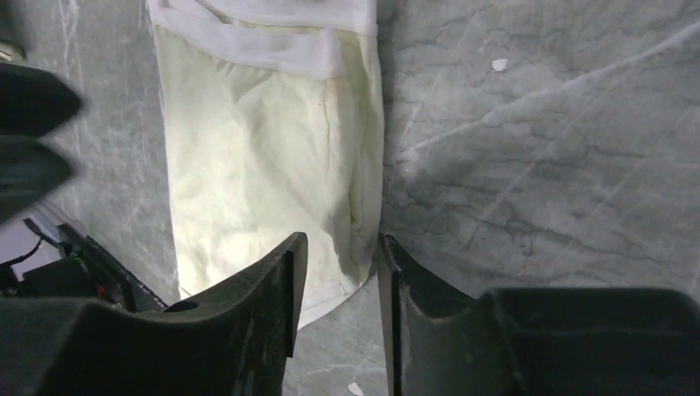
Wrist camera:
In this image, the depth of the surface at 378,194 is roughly 0.146 m.
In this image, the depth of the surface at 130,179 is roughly 0.307 m.
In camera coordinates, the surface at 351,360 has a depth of 0.196 m.
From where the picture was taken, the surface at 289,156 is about 0.165 m away.
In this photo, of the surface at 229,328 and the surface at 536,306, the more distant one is the surface at 229,328.
